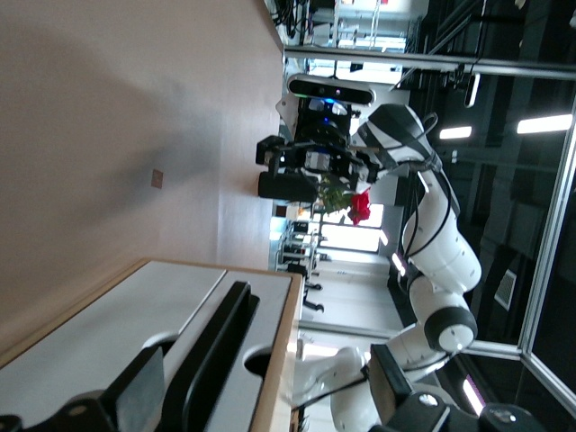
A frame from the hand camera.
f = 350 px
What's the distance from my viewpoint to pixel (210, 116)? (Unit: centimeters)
roughly 64.5 centimeters
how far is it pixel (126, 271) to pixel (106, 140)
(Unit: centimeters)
roughly 15.2 centimeters
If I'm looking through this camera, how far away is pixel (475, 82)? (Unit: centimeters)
roughly 127.1 centimeters
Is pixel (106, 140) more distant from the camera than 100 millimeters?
yes
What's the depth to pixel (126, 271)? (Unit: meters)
roughly 0.409 meters
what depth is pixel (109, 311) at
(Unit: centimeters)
roughly 32.7 centimeters
